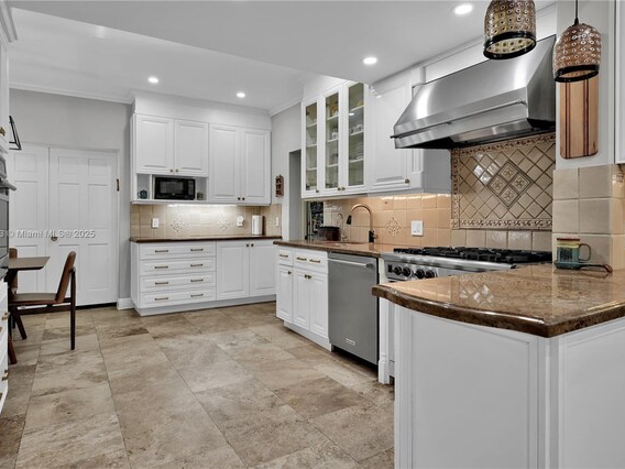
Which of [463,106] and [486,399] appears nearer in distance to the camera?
[486,399]

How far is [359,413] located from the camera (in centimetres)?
246

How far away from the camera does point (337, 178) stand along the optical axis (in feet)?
13.5

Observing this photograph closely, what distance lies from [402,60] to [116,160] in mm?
3985

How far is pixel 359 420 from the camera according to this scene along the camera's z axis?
238 centimetres

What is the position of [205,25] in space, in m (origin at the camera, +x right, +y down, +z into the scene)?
(-0.68, -1.31, 2.62)

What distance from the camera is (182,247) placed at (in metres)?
5.08

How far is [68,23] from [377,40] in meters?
2.42

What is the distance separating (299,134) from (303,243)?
1991mm

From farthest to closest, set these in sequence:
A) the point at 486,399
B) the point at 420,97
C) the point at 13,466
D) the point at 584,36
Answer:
1. the point at 420,97
2. the point at 13,466
3. the point at 584,36
4. the point at 486,399

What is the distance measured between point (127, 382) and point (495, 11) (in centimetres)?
302

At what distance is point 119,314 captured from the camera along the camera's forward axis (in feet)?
16.5

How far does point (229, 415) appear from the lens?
2.43 m

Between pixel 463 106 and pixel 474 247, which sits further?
pixel 474 247

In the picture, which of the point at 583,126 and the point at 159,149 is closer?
the point at 583,126

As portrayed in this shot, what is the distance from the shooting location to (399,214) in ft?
12.6

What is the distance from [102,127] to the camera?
17.1 feet

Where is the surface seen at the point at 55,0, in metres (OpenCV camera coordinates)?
(-1.42, -1.29, 2.29)

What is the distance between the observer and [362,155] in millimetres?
3842

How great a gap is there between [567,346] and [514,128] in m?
1.94

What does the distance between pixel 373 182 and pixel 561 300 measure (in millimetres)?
2512

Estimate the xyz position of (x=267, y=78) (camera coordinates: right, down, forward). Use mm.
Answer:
(-495, -1720, 4618)

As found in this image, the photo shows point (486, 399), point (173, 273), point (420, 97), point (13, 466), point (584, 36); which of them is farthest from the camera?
point (173, 273)
